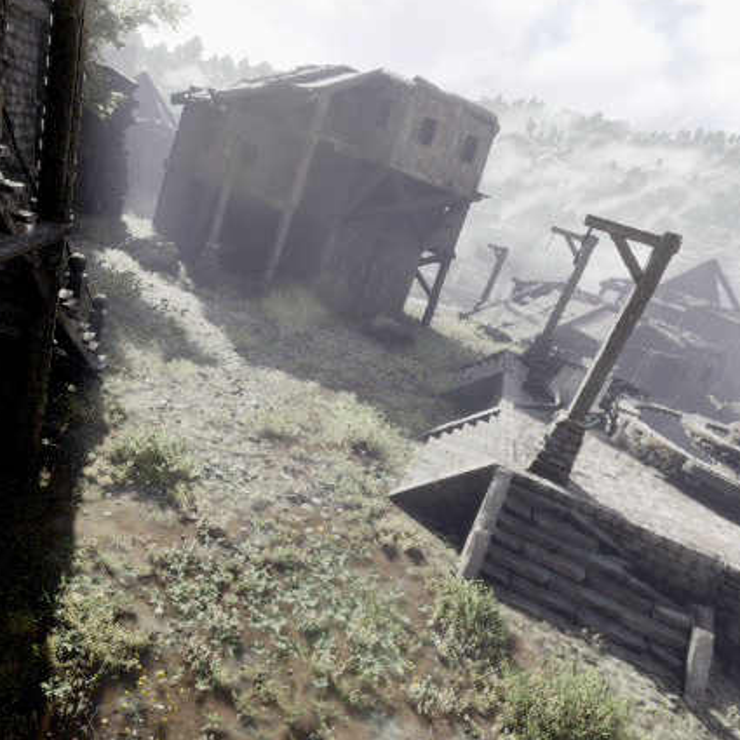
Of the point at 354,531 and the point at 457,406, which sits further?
the point at 457,406

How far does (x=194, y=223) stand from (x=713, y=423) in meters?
21.0

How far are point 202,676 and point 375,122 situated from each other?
69.1ft

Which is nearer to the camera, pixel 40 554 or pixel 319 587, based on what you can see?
pixel 40 554

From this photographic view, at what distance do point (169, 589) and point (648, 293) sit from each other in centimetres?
910

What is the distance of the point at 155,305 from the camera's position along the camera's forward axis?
16.2 metres

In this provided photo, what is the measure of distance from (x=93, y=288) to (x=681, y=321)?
38.6 meters

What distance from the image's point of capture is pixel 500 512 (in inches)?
411

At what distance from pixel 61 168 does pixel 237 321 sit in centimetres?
1206

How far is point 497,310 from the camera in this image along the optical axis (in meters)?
34.4

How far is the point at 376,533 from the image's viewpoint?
32.8 feet

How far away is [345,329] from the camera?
23.1 m

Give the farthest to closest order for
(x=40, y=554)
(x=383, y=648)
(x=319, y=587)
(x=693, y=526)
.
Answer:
(x=693, y=526) → (x=319, y=587) → (x=383, y=648) → (x=40, y=554)

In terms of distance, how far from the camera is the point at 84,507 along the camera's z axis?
25.5 ft

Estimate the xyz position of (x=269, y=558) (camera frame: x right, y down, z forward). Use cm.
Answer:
(-156, 286, 831)

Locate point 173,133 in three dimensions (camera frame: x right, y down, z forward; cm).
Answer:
(-1428, -1710, 3913)

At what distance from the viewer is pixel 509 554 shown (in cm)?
1010

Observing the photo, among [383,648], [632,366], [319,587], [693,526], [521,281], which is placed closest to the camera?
[383,648]

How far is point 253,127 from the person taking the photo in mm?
22604

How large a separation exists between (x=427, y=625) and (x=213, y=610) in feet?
10.6

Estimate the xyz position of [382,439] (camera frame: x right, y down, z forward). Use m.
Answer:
(0.23, 1.60, 12.91)

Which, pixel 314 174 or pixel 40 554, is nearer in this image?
pixel 40 554

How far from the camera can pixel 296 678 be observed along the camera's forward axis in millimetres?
6528
